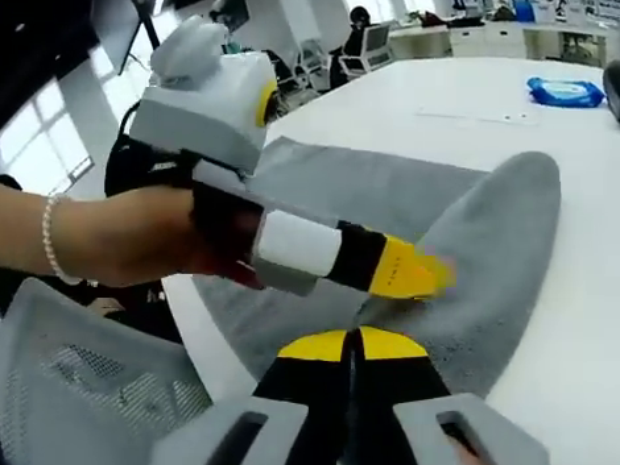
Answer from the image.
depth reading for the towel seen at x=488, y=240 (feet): 0.6
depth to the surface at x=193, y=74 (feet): 0.4
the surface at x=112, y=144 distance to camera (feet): 11.7
